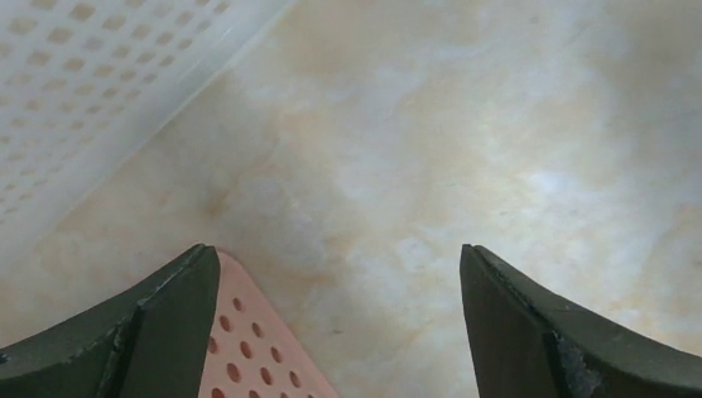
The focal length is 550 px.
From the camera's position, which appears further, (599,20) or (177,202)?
(177,202)

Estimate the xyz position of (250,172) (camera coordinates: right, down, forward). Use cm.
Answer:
(-4.4, -1.2, 24.0)

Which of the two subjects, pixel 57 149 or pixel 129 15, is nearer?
pixel 129 15

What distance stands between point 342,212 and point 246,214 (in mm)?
44

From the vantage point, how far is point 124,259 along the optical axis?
0.855ft

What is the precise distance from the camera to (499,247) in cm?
23.8

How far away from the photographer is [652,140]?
0.218 m

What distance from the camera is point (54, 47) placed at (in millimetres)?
162

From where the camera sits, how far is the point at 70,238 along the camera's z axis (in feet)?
0.854

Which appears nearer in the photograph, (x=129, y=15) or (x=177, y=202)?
(x=129, y=15)

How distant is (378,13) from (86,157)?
0.462 feet

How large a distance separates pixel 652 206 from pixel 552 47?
78mm

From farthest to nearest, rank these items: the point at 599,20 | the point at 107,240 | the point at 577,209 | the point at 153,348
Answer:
the point at 107,240
the point at 577,209
the point at 599,20
the point at 153,348

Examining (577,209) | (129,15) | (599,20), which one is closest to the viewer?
(129,15)

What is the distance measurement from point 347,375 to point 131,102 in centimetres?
16.0

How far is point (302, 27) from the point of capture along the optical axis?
0.718ft

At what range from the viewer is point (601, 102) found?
21.5 cm

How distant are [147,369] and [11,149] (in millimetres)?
145

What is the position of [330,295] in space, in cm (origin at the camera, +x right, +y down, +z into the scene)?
(-1.0, 4.4, 25.4)

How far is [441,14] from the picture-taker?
0.694 ft

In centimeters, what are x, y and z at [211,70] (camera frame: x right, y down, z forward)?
(-5.9, -5.4, 22.7)

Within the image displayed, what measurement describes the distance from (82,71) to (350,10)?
102 millimetres

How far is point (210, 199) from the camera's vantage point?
246 millimetres
